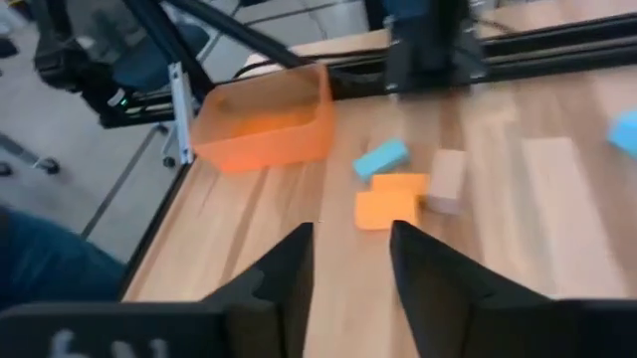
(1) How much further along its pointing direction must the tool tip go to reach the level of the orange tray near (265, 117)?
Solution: 43.4 centimeters
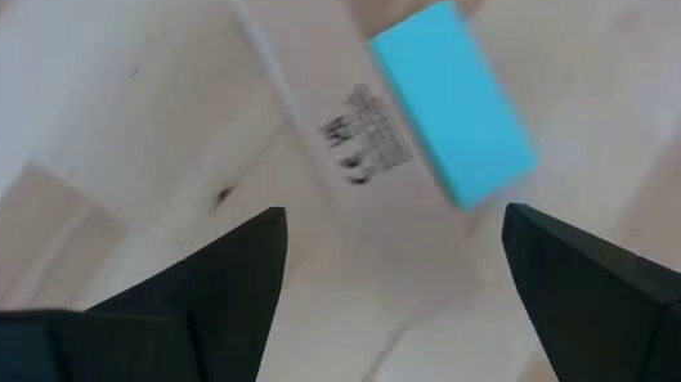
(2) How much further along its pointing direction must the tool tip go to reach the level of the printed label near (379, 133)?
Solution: 3.7 centimeters
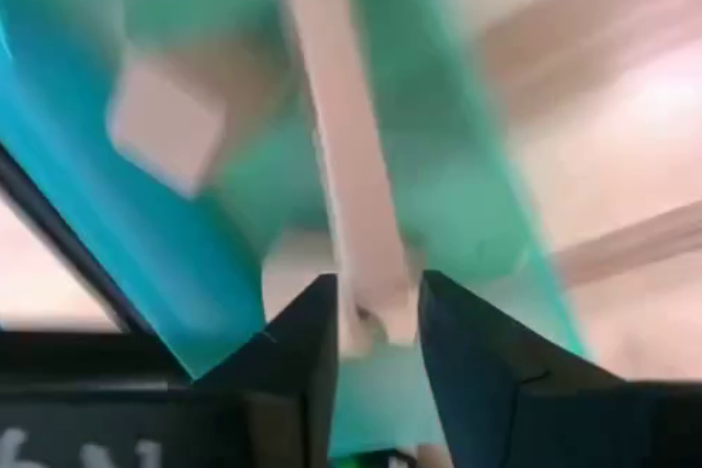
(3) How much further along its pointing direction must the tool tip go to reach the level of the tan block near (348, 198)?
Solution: 1.1 centimeters
